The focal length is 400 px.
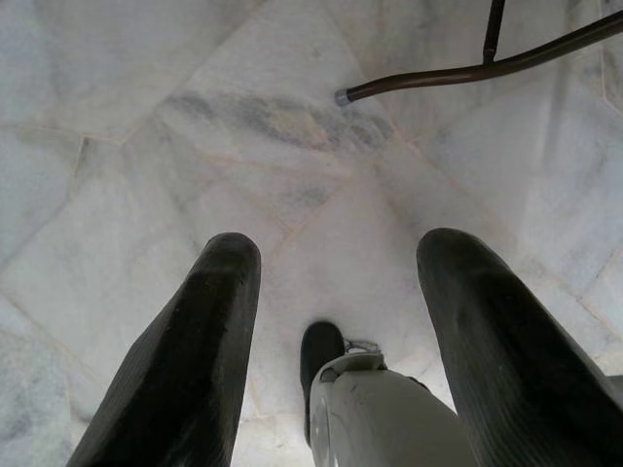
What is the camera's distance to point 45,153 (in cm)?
64.6

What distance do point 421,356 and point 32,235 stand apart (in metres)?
0.64

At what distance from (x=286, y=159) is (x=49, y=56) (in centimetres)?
42.7

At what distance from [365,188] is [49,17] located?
0.59 meters

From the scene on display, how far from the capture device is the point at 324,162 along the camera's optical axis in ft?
2.12

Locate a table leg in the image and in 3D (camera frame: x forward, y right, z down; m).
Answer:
(467, 70), at (0.528, 0.203, -0.216)

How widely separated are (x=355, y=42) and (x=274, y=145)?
22.0cm

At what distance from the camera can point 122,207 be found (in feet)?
2.10

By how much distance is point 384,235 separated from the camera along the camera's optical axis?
2.095 ft

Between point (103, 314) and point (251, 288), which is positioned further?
point (103, 314)

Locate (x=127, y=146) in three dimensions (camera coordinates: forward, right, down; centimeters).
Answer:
(64.6, -30.2, -14.1)

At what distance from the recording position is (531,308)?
0.07 m

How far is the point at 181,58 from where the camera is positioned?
65.7 cm

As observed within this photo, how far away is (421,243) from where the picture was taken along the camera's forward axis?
0.11m

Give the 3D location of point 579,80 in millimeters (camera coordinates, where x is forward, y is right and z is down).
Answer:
(668, 444, -257)

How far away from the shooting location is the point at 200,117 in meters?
0.65
